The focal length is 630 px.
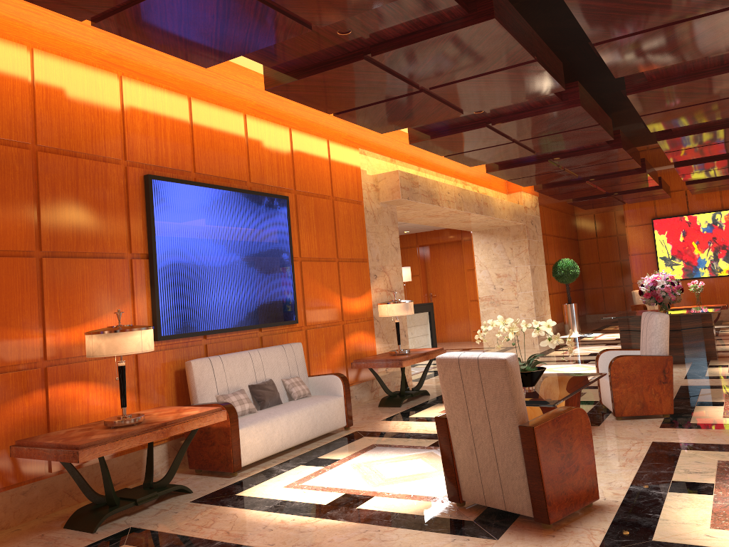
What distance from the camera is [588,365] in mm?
10016

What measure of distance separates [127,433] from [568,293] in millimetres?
13789

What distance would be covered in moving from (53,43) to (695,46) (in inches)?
212

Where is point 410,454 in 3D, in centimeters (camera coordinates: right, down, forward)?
(39, 174, 534)

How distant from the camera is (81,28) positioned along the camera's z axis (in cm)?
520

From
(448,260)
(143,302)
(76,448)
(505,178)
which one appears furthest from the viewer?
(448,260)

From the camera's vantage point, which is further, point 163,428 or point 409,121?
point 409,121

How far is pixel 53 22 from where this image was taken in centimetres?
498

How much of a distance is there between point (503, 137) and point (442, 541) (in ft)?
19.2

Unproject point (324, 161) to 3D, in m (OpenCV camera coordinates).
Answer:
(-0.51, -1.11, 8.07)

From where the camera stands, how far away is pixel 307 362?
7.29 metres

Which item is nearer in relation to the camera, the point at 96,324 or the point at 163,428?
the point at 163,428

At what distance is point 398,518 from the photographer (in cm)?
380

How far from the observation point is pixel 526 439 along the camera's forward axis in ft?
11.2

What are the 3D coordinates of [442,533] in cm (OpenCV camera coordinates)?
(43, 159, 352)

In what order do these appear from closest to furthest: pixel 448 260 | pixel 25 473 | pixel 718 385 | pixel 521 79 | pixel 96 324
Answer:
pixel 25 473 → pixel 96 324 → pixel 521 79 → pixel 718 385 → pixel 448 260

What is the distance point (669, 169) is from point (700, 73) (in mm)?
11781

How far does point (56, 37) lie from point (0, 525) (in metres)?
3.61

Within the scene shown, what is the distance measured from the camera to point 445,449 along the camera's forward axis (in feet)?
12.8

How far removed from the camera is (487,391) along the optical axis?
3589 mm

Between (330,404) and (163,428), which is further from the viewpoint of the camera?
(330,404)

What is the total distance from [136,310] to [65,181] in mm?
1192

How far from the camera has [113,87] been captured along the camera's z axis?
17.6 ft
